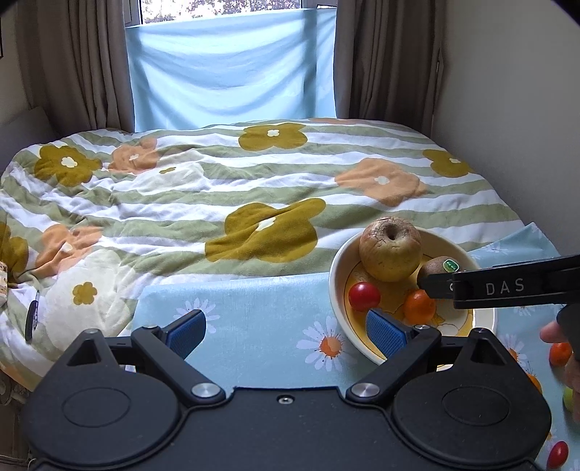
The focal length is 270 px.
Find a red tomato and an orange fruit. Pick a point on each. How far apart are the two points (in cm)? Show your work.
Red tomato: at (363, 295), depth ~ 25.8 cm
Orange fruit: at (419, 306), depth ~ 23.9 cm
Difference in the image plane ~ 5.6 cm
Depth difference = 25.8 - 23.9 = 1.9 cm
Total distance = sqrt(difference in the image plane**2 + depth difference**2) = sqrt(5.6**2 + 1.9**2) = 5.9 cm
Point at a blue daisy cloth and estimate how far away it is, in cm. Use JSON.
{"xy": [274, 332], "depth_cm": 26.3}
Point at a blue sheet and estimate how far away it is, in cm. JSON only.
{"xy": [200, 72], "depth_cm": 113.8}
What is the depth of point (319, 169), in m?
0.83
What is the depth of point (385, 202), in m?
0.69
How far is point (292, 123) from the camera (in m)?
1.06
